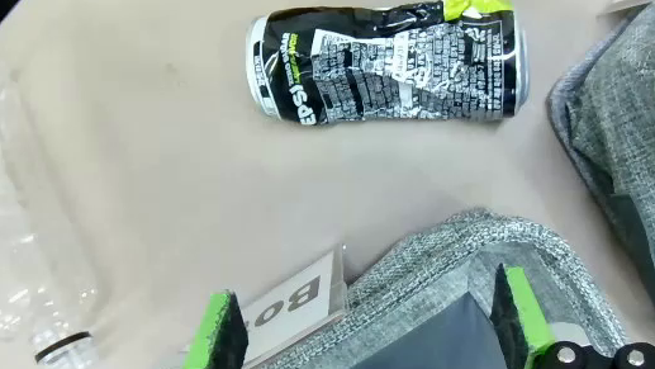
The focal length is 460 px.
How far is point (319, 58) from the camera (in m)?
0.207
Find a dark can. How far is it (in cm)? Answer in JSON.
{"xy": [389, 67], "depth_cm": 20.2}
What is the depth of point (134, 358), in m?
0.272
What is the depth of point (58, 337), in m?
0.253
